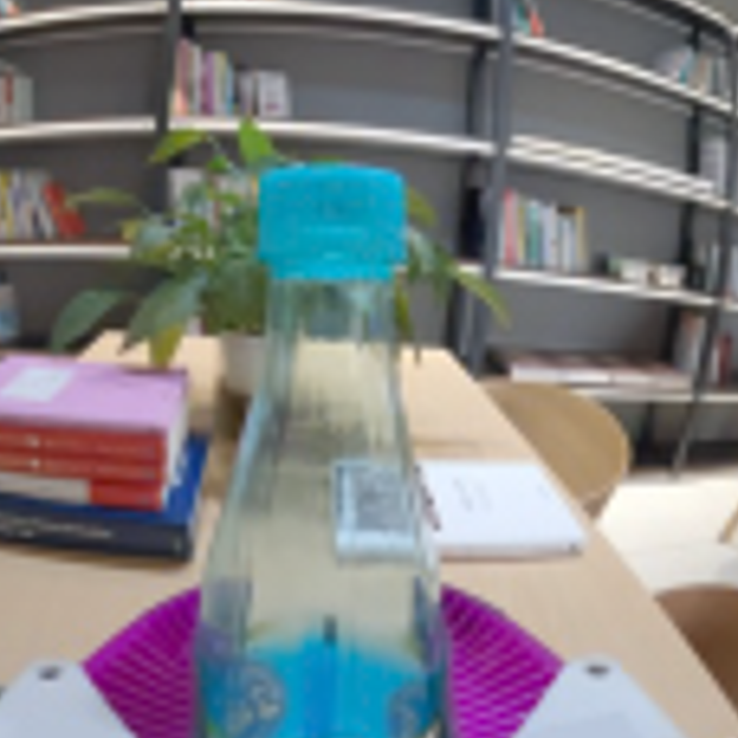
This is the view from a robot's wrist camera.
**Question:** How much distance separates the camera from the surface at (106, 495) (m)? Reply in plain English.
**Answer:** From the lens, the surface at (106, 495) is about 0.413m away.

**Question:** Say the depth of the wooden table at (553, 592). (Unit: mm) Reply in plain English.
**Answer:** Measured from the camera, the wooden table at (553, 592) is 445mm away.

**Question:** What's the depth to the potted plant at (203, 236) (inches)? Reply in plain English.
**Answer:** From the lens, the potted plant at (203, 236) is about 22.3in away.

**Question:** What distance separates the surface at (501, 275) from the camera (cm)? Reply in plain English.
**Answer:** Along the camera's viewing axis, the surface at (501, 275) is 185.2cm out.

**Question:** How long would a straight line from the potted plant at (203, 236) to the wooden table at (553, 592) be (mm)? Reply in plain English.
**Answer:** The 3D distance between the potted plant at (203, 236) and the wooden table at (553, 592) comes to 487mm.

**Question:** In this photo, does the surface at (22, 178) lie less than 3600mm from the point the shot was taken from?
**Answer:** yes

